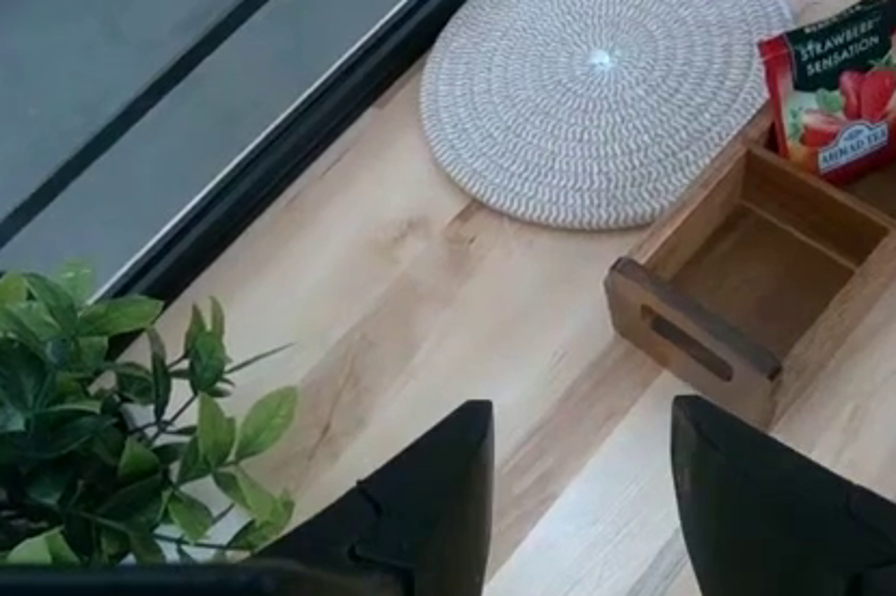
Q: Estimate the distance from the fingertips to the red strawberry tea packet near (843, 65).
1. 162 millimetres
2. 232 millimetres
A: 2.
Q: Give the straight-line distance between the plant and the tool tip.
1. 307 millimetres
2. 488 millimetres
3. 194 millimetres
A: 3.
